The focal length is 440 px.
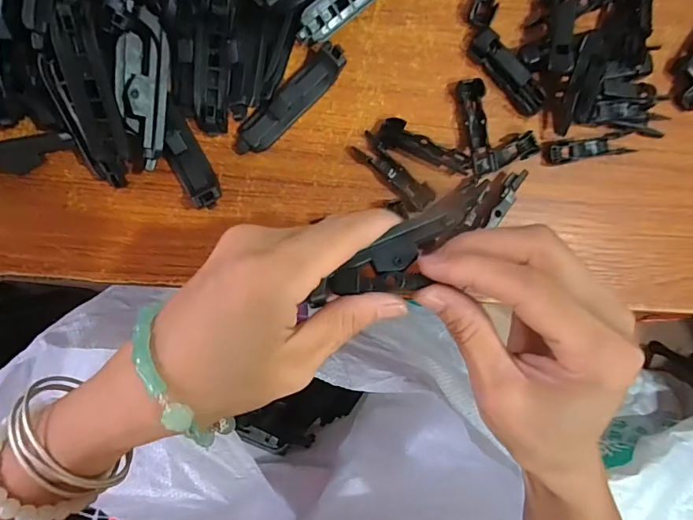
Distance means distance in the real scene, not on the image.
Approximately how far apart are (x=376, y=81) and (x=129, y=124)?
13.7cm

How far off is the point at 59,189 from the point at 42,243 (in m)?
0.031

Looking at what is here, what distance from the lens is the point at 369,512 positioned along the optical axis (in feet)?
1.249

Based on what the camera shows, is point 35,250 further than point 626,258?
No

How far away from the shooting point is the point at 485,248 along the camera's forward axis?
0.172 m

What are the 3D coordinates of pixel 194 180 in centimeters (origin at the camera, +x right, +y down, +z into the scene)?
(-8.2, -4.3, 23.8)

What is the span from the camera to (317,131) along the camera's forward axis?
0.254 metres

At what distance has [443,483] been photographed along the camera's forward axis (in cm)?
39.9

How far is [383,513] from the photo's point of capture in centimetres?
37.8

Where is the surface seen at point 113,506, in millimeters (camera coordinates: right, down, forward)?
(-172, 181, 323)

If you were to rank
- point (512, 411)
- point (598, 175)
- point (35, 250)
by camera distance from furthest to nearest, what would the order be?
point (598, 175)
point (35, 250)
point (512, 411)

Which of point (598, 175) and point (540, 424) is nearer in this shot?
point (540, 424)

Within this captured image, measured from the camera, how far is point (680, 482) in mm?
732

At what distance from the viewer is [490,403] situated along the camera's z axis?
0.177m

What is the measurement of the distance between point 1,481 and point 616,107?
370mm

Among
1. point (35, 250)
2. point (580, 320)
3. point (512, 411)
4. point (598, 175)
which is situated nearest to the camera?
point (580, 320)

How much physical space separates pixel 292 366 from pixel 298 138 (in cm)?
14.0

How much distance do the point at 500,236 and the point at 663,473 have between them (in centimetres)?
80.1

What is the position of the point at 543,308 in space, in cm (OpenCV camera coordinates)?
(7.1, 1.7, 15.7)

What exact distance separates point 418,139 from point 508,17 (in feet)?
0.315

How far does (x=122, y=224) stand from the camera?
9.55 inches

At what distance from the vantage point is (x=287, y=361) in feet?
0.544

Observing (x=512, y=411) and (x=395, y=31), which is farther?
(x=395, y=31)
